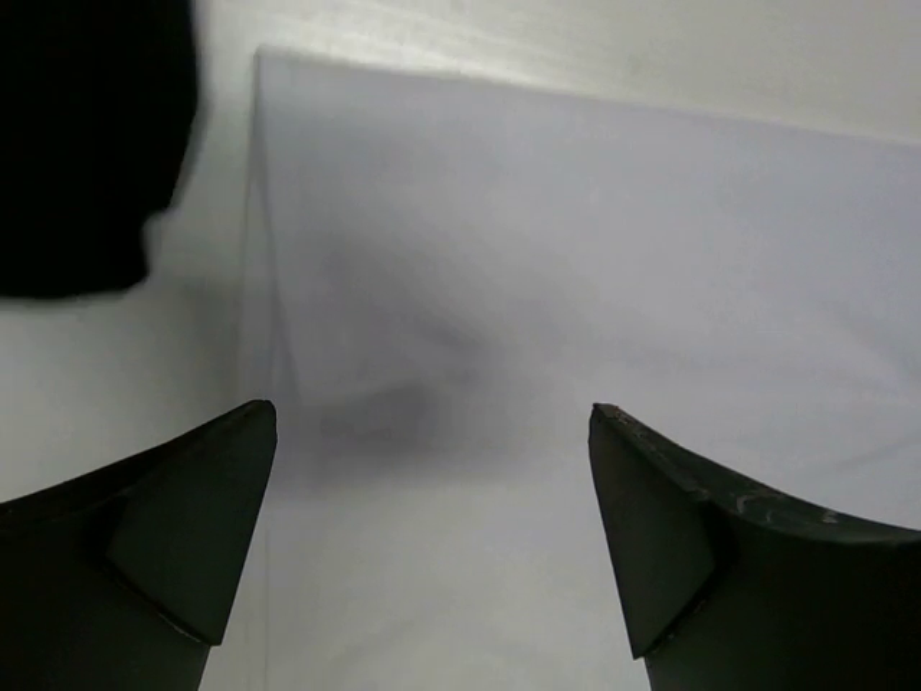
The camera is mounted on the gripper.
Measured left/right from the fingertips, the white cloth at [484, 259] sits 0.7 inches to the right.
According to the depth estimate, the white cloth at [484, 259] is 8.0 inches from the camera.
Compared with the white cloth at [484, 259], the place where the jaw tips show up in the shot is lower.
